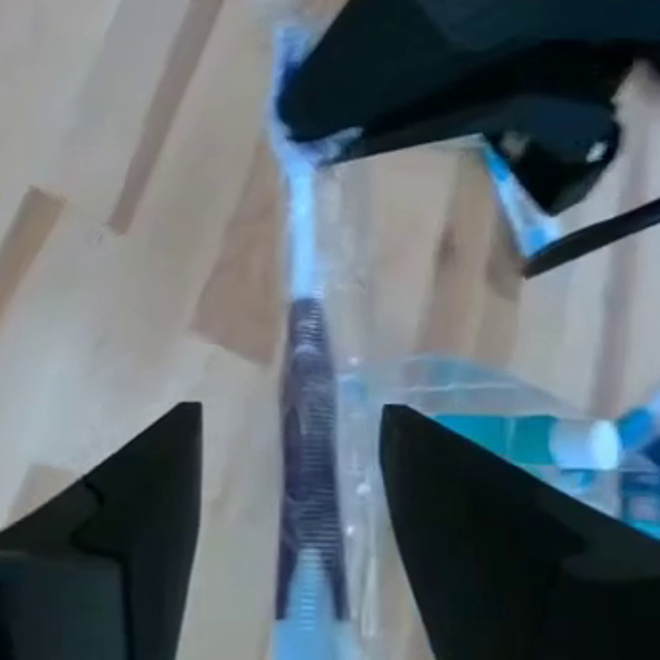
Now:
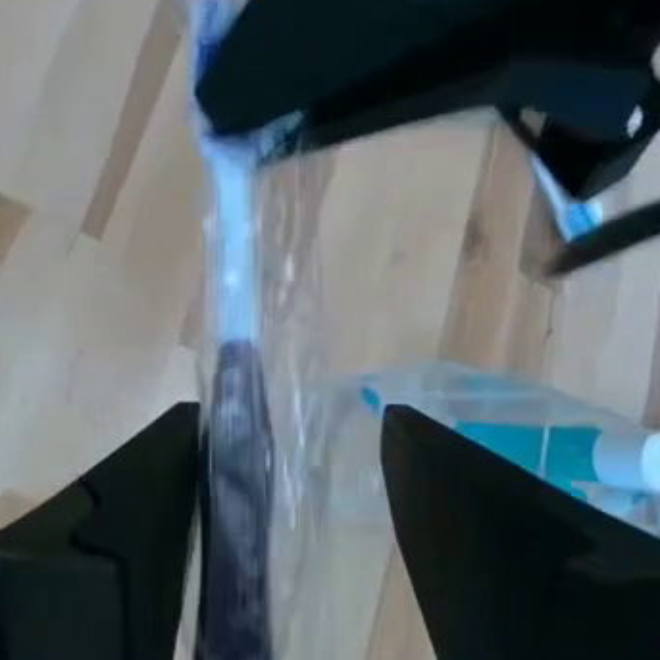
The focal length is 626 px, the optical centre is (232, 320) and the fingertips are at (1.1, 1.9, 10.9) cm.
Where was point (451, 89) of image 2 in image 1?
[465, 116]
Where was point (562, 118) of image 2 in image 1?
[545, 143]
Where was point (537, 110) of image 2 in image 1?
[518, 138]
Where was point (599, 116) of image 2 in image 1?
[572, 143]
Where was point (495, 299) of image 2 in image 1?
[466, 303]
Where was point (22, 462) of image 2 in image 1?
[50, 436]
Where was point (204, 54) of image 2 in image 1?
[287, 75]
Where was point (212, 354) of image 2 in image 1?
[283, 309]
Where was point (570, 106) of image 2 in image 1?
[552, 134]
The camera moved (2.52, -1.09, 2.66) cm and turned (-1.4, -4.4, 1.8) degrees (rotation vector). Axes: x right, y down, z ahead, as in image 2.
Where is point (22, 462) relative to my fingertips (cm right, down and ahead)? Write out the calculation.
Match in image 1: (50, 436)
Lens distortion: small
With the camera's turn undone = (50, 436) rotated by (1.4, 4.4, -1.8) degrees = (105, 423)
Shift in x = 105 - 22 = 83 px
Pixels from centre = 105 - 232 = -127 px
Depth = (focal length * move right - pixels from centre * move ahead) / shift = (626 * 2.52 - (-127) * 2.66) / 83 = (1577.52 - (-337.82)) / 83 = 1915.34 / 83 = 23.1 cm
Right of the camera = (x - centre x) * depth / focal length = (22 - 232) * 23.1 / 626 = -7.7 cm
Down from the camera = (y - centre y) * depth / focal length = (462 - 320) * 23.1 / 626 = 5.2 cm
Offset = (right, down, depth) - fingertips = (-7.7, 5.2, 23.1) - (1.1, 1.9, 10.9) = (-8.8, 3.3, 12.2) cm
Between the fingers? no
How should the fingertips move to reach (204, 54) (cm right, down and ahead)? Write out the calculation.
Match in image 1: (287, 75)
Lens distortion: small
With the camera's turn undone = (287, 75) rotated by (1.4, 4.4, -1.8) degrees = (329, 52)
Shift in x = 329 - 204 = 125 px
Pixels from centre = 329 - 232 = 97 px
Depth = (focal length * move right - pixels from centre * move ahead) / shift = (626 * 2.52 - 97 * 2.66) / 125 = (1577.52 - 258.02) / 125 = 1319.5 / 125 = 10.6 cm
Right of the camera = (x - centre x) * depth / focal length = (204 - 232) * 10.6 / 626 = -0.5 cm
Down from the camera = (y - centre y) * depth / focal length = (54 - 320) * 10.6 / 626 = -4.5 cm
Offset = (right, down, depth) - fingertips = (-0.5, -4.5, 10.6) - (1.1, 1.9, 10.9) = (-1.6, -6.4, -0.3) cm
Between the fingers? no
